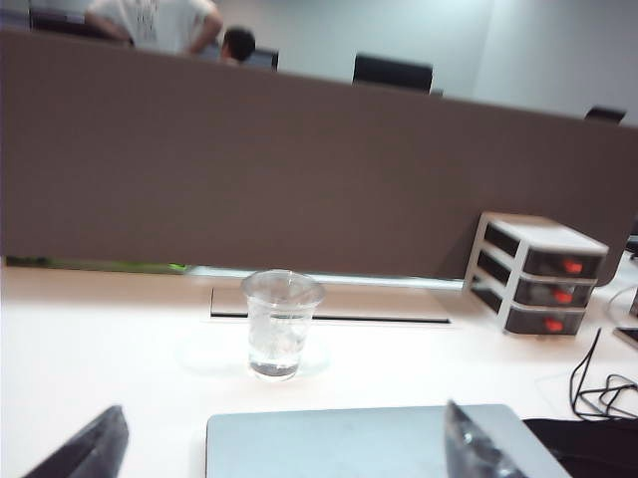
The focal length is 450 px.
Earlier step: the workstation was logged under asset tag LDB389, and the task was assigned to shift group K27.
> whats the distance to the closed silver laptop at column 370, row 442 from the gripper fingers
35.5 cm.
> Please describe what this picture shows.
The picture shows a white desk with a clear cup, a flat silver-grey object resembling a closed laptop, a small drawer unit and some black cable in front of a dark partition, with people partly visible behind it.
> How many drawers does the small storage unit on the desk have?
Three drawers.
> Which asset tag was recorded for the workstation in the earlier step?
The workstation was recorded under asset tag LDB389.
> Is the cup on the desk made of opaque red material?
No, the cup is transparent.
